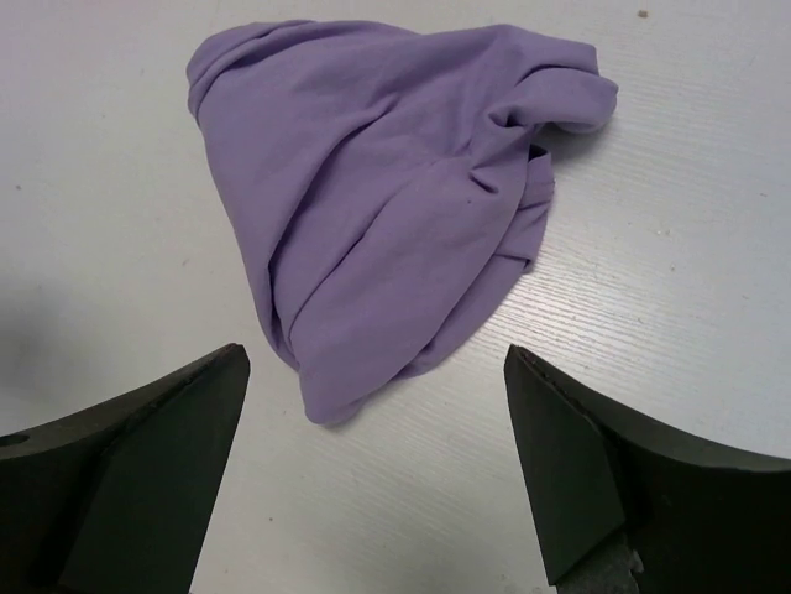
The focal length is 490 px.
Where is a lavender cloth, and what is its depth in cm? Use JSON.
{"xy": [383, 182], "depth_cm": 29.2}
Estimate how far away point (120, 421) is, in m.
0.085
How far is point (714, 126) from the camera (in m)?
0.299
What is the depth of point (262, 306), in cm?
29.6
